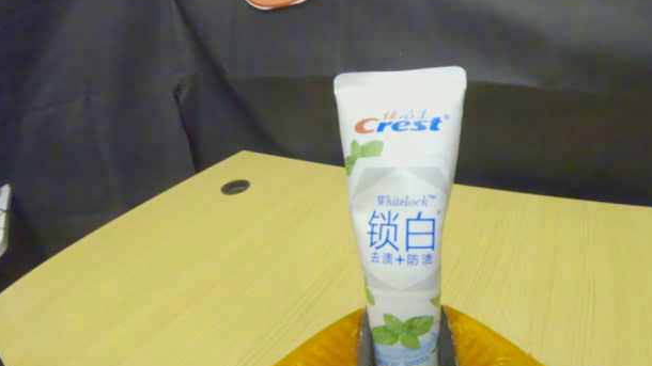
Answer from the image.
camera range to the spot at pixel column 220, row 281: 409 millimetres
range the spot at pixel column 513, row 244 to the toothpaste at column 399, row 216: 354 millimetres
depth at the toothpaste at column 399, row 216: 101 millimetres
